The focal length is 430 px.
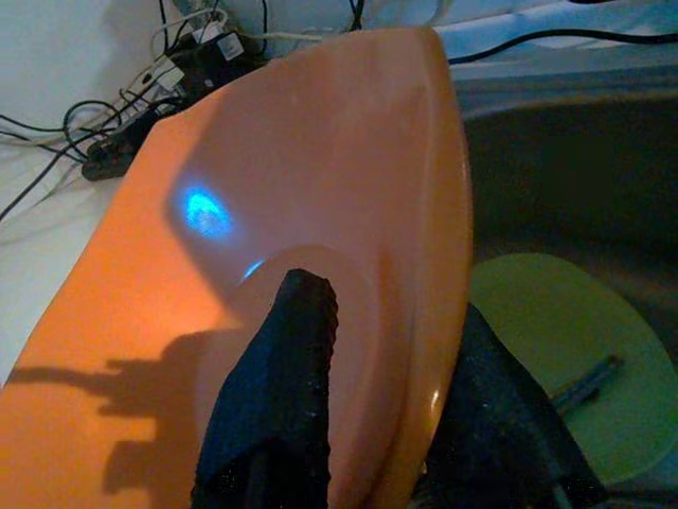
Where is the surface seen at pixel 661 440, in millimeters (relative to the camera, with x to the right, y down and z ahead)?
(216, 130, 275)

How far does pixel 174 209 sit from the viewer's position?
209 mm

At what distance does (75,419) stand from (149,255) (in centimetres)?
7.8

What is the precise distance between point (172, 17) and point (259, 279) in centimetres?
76.4

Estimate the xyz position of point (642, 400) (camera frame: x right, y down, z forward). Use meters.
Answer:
(0.218, 0.111, 0.295)

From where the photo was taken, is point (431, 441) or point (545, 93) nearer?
point (431, 441)

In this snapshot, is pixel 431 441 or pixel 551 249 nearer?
pixel 431 441

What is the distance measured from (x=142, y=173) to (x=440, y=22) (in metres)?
0.384

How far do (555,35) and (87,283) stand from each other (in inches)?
16.18

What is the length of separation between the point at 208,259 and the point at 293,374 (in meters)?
0.154

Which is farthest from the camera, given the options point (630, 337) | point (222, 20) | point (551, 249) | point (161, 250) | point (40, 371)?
point (222, 20)

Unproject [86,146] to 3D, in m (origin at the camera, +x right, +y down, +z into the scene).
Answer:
(-0.431, -0.169, 0.709)

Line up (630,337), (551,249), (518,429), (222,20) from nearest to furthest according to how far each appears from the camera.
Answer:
(518,429) < (630,337) < (551,249) < (222,20)

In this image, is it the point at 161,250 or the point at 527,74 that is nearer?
the point at 161,250

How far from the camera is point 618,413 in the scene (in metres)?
0.296

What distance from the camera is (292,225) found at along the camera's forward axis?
0.620ft

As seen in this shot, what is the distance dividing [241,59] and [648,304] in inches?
26.09

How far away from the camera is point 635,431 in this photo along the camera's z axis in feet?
0.935

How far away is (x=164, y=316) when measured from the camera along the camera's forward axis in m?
0.198

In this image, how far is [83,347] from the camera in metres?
0.180

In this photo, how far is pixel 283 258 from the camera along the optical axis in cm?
19.0

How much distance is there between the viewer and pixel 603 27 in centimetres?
34.6

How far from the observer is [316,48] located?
0.523ft
